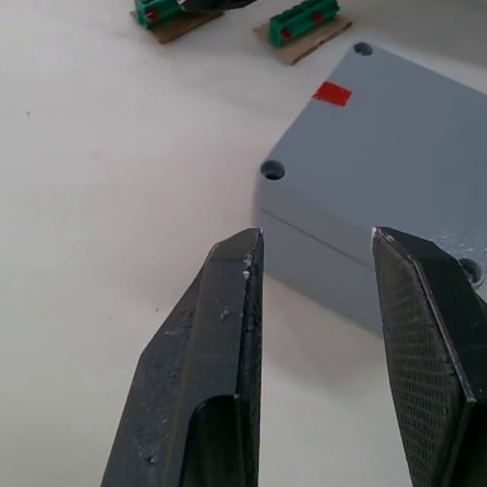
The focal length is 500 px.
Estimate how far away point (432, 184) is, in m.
0.155
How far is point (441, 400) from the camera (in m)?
0.063
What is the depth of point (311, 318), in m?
0.186
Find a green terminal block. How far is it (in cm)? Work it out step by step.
Position in the image: (297, 21)
Endpoints: (268, 37), (336, 0)
Span in the image = √((336 - 268)² + (37 - 0)²) = 77 px
True span ≈ 4.1 cm
Depth = focal length × true span / span in the image = 500 × 4.1 / 77 = 26.6 cm
